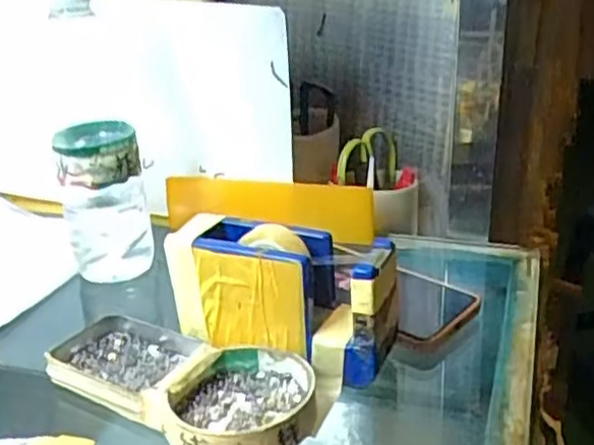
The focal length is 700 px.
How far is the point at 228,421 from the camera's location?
0.396m

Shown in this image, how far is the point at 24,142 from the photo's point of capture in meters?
0.761

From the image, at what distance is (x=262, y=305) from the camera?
41.9 cm

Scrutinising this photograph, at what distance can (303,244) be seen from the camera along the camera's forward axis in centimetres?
42.3

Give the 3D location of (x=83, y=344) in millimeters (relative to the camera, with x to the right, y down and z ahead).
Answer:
(-139, 80, 468)

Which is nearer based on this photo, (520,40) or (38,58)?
(520,40)

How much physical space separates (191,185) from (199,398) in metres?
0.273

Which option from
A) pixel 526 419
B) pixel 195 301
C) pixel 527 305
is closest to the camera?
pixel 526 419

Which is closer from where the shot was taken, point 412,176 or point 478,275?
point 478,275

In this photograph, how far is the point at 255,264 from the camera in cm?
41.1

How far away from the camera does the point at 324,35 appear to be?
0.721m

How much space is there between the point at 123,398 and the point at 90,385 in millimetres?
29

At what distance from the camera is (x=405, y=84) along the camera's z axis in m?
0.680

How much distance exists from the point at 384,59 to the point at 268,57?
14.1 cm

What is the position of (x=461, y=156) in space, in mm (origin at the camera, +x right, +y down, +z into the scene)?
(197, -79, 834)

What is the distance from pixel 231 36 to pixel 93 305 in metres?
0.249

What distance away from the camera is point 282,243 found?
1.388 feet

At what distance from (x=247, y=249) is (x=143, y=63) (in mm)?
302

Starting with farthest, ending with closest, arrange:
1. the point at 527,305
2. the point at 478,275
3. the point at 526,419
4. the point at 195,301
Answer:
1. the point at 478,275
2. the point at 527,305
3. the point at 195,301
4. the point at 526,419

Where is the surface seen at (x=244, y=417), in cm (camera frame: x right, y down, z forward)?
(-2.9, 10.9, 39.5)

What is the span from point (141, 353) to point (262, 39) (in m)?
0.259

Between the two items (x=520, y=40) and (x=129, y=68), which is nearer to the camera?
(x=520, y=40)

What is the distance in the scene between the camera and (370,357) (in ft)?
1.320
